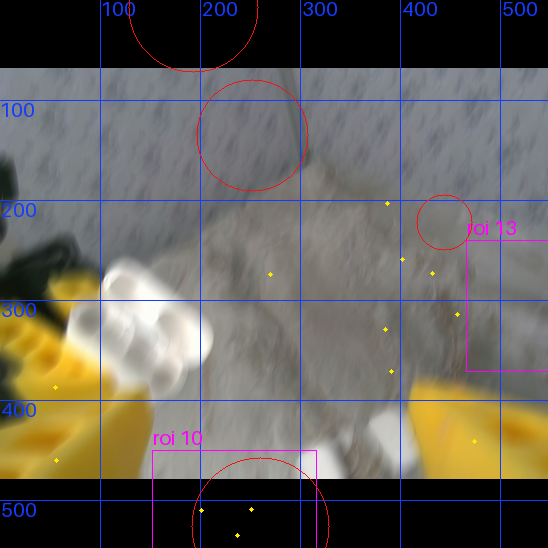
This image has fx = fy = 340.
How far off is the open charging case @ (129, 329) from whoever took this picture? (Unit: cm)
14.2 centimetres
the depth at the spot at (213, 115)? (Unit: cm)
70.9 centimetres
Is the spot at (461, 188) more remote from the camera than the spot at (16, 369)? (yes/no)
Yes
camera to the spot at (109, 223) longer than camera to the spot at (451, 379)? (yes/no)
Yes
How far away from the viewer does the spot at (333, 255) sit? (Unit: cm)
57.7 centimetres
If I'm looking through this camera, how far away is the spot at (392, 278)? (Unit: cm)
50.9 centimetres
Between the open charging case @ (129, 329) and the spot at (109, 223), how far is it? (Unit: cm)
62.5 centimetres
